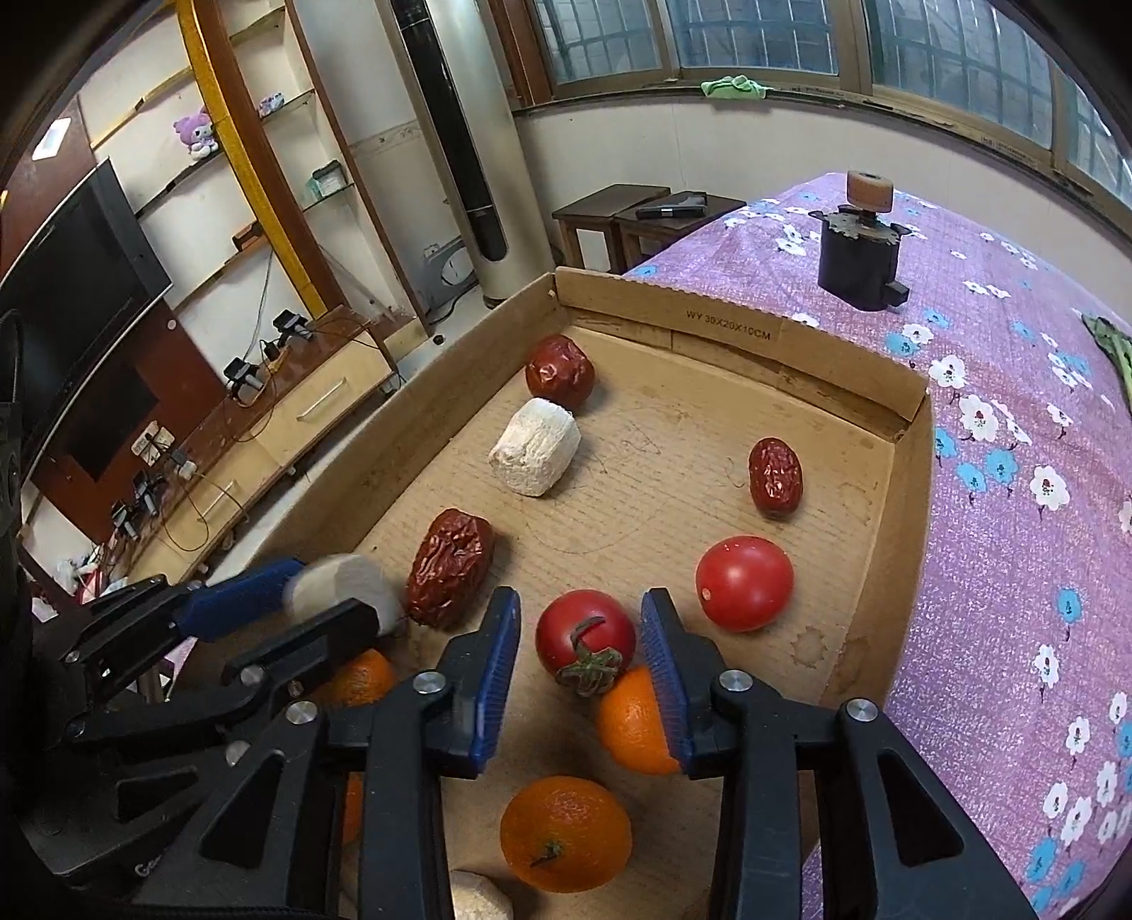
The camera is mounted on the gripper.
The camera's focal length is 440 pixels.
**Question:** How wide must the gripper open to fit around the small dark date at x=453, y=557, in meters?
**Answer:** 0.024 m.

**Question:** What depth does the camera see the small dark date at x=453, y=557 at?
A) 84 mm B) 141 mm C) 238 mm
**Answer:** B

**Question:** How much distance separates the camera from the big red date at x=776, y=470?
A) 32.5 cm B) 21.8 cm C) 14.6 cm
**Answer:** C

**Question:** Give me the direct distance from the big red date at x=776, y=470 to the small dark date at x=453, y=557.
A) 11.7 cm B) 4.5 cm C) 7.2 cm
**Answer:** A

